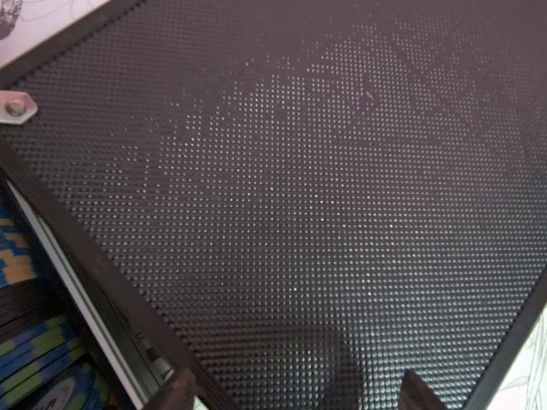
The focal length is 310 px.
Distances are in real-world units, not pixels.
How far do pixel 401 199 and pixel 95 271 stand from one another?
109 millimetres

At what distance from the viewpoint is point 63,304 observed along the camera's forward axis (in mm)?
136

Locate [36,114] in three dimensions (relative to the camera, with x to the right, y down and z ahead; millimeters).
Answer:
(-80, -29, 114)

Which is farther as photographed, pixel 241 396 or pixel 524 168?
pixel 524 168

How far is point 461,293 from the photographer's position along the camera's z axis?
0.359 ft

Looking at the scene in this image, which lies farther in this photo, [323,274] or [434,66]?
[434,66]

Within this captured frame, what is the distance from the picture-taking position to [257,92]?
12.7 centimetres

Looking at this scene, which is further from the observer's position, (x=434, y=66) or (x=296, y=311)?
(x=434, y=66)

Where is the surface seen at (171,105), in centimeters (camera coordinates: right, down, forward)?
(-3.7, -3.5, 12.1)

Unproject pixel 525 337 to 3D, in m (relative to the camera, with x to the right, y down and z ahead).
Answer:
(0.093, 0.046, 0.107)

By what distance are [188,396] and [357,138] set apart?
0.335ft

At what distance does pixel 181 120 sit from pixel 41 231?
0.248 feet

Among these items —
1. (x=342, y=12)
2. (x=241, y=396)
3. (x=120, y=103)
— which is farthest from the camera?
(x=342, y=12)

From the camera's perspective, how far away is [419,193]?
0.393 feet

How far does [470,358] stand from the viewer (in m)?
0.10

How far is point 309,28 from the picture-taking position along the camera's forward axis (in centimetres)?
13.9

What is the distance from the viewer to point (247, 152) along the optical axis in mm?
119

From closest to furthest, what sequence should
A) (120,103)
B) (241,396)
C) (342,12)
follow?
(241,396)
(120,103)
(342,12)

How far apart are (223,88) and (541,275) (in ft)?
0.47

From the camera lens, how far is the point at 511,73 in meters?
0.14

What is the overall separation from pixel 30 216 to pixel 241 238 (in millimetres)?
95

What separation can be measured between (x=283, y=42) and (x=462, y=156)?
89mm

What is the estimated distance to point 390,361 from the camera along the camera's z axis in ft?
0.33
